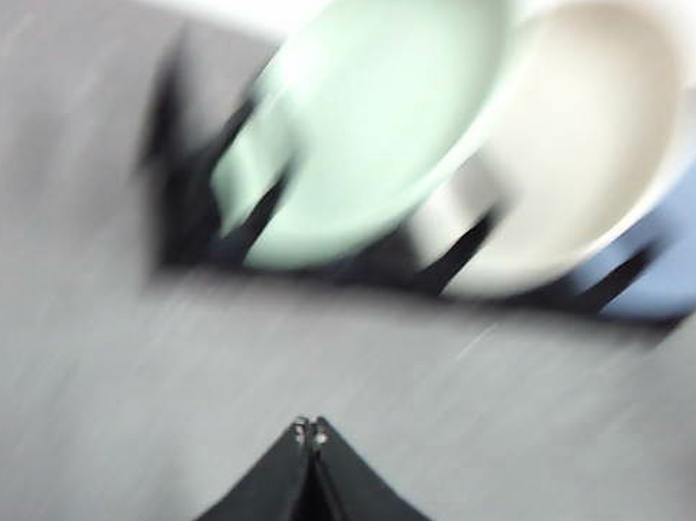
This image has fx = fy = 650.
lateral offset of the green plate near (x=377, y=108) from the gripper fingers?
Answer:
Maybe 4 cm right.
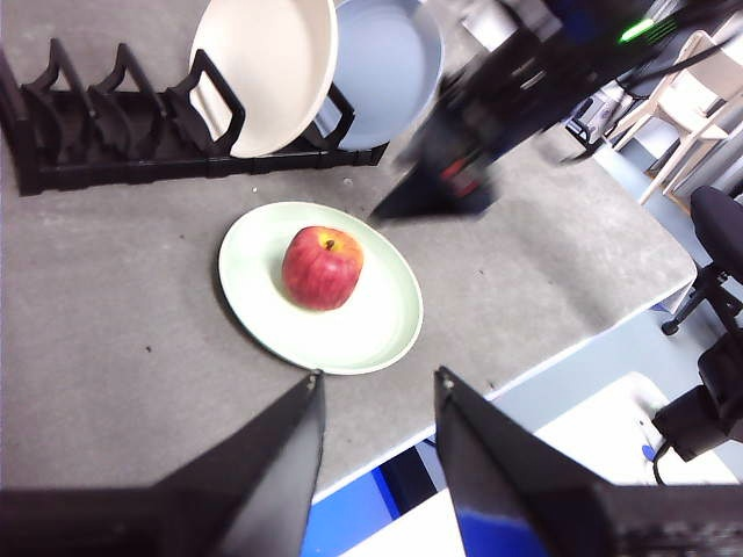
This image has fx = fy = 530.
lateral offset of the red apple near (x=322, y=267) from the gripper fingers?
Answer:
Maybe 5 cm left.
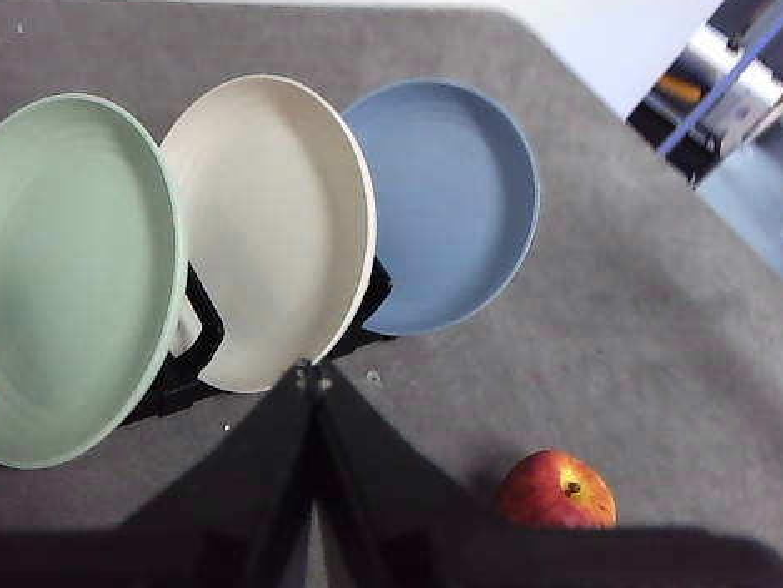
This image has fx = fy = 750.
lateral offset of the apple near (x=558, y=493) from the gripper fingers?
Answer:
Maybe 15 cm right.
